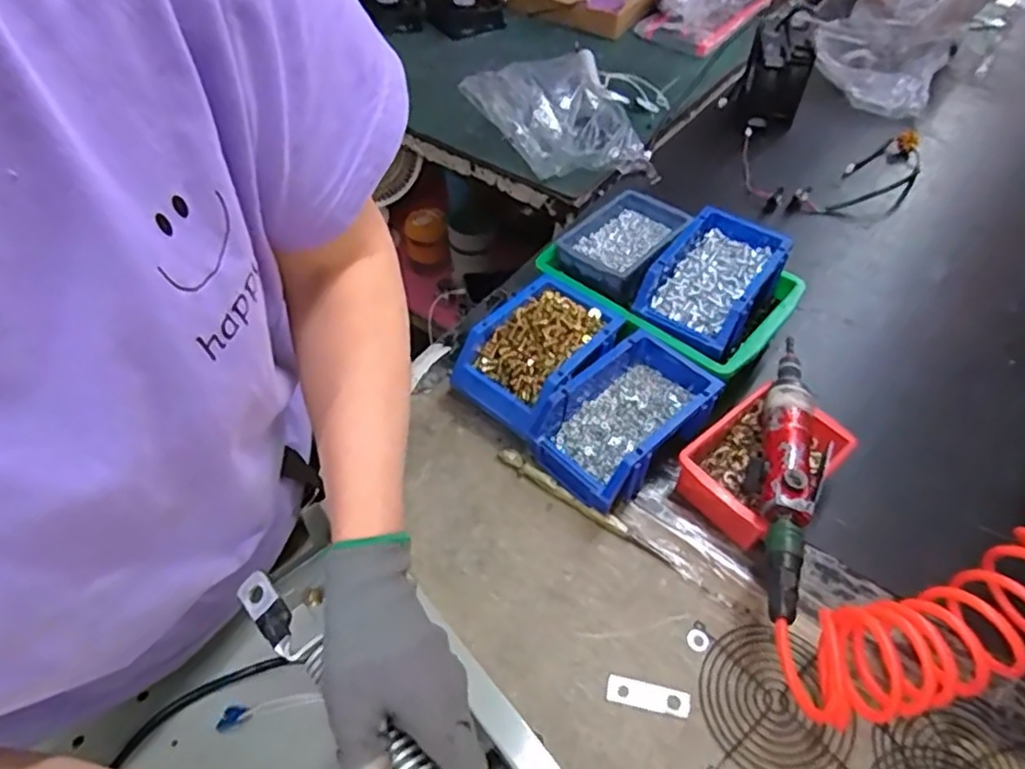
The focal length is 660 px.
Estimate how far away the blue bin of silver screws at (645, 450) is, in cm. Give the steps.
Endpoints: (558, 483), (684, 358)
Physical size ≈ 16.6 cm
Size in pixels = √((684 − 558)² + (483 − 358)²) = 177 px
Distance from the camera = focal length × physical size / size in pixels = 660 × 16.6 / 177 = 61.9 cm
